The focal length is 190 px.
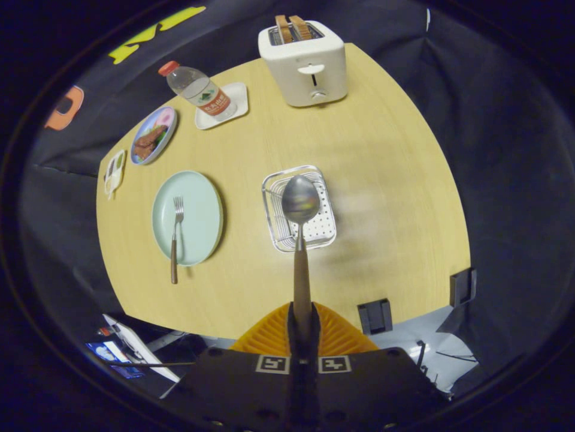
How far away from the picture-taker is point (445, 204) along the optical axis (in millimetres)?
243

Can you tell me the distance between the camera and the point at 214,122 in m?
0.36

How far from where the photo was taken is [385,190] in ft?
0.89

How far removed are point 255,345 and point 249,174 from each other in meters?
0.30

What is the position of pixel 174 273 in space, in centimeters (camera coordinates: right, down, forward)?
(-22.5, 12.5, 31.5)

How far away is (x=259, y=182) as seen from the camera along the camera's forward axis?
32.6 cm

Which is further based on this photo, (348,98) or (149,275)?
(149,275)

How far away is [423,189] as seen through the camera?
0.26m

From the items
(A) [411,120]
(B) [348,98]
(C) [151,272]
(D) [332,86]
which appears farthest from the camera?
(C) [151,272]

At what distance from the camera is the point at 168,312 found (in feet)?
1.26

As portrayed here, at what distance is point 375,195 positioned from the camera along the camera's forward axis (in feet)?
0.90

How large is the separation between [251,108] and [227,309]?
1.563 feet

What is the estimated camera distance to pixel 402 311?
0.24 metres

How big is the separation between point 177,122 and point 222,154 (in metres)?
0.24

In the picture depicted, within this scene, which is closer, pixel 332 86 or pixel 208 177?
pixel 332 86

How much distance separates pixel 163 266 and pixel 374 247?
1.517 feet

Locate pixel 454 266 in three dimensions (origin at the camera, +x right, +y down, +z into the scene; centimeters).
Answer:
(28.5, 9.9, 22.7)

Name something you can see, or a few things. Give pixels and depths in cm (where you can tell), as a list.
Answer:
- round wooden table [373,180]: 27.8 cm
- wire cutlery holder [323,227]
- pale green plate [187,217]: 35.9 cm
